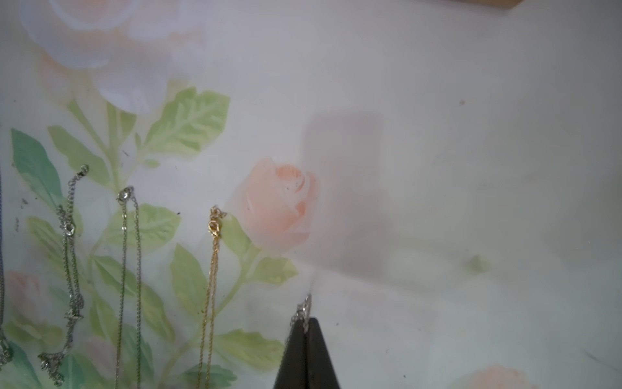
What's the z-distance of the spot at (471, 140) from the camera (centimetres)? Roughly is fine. 10
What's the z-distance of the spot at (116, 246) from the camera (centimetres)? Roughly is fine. 15
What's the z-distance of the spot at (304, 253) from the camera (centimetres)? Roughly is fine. 13
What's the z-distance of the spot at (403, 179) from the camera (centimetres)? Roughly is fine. 11
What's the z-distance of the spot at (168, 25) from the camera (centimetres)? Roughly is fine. 11
